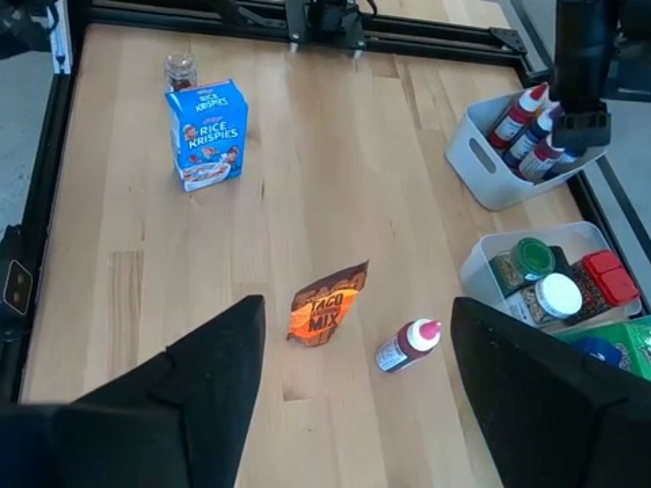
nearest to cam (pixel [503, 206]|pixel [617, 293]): pixel [617, 293]
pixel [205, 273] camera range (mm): 488
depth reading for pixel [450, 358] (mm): 507
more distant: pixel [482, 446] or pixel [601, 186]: pixel [601, 186]
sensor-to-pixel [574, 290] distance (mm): 454
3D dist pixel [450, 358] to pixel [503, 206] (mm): 239
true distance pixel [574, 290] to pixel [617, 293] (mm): 88
